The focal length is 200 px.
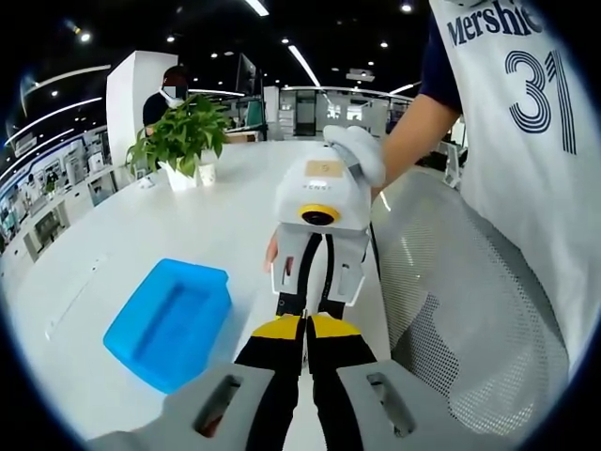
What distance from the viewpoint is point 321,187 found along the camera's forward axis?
12.4cm

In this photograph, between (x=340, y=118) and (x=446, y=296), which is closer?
(x=446, y=296)

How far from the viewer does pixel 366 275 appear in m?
0.299

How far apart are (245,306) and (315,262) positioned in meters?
0.137

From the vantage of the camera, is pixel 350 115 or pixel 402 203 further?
pixel 350 115

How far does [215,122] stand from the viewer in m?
0.541

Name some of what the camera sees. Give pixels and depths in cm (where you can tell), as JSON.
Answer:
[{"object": "potted plant", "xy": [183, 137], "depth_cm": 44.4}, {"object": "mesh chair", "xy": [470, 302]}, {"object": "numbered jersey", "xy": [507, 121]}]

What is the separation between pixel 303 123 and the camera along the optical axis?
215.91 inches

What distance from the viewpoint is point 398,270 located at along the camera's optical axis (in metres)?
0.289

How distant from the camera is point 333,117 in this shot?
5.282m

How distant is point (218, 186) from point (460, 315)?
731mm

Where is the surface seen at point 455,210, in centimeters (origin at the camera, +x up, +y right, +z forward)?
(2.3, 21.8, 22.4)

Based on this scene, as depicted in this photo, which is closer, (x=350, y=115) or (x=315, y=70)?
(x=315, y=70)

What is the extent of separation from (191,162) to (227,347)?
0.556 m

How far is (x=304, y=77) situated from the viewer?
180.37 inches

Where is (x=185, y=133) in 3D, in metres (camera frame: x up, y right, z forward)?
(0.268, -0.342, 0.451)

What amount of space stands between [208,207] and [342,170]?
47.4 centimetres

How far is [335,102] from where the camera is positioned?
505.3cm
